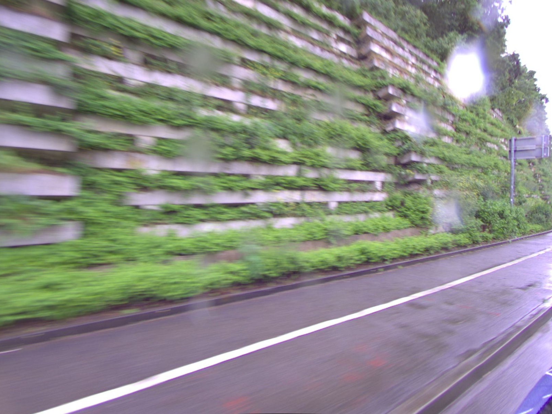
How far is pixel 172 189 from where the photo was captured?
6.02 meters

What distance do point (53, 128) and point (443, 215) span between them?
10.8 m

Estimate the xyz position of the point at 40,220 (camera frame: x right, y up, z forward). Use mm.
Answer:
(-2832, -153, 4164)

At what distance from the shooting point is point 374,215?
9817 millimetres

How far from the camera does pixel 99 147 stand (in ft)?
17.9

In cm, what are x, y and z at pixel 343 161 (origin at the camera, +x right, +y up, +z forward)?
(183, 118, 926)

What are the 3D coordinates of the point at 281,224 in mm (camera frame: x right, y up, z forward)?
(125, -355, 7296)

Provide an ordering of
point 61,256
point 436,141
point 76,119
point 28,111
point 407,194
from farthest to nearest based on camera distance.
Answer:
point 436,141
point 407,194
point 76,119
point 28,111
point 61,256

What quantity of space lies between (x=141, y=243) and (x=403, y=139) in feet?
30.9

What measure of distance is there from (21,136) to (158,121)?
2.11m

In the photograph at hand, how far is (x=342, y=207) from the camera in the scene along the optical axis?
9.11 m

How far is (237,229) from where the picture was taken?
6372mm

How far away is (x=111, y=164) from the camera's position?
18.4 feet

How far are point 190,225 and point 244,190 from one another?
1419mm

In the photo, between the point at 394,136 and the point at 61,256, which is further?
the point at 394,136

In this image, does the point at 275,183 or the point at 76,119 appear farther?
the point at 275,183

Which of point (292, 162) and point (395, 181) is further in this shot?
point (395, 181)

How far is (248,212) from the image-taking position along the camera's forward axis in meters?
7.05

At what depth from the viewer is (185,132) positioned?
6.56 meters

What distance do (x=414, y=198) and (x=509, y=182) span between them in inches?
408

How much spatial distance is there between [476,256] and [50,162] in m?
9.52

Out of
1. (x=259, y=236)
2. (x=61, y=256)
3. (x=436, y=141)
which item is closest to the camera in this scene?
(x=61, y=256)

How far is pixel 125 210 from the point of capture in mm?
5266
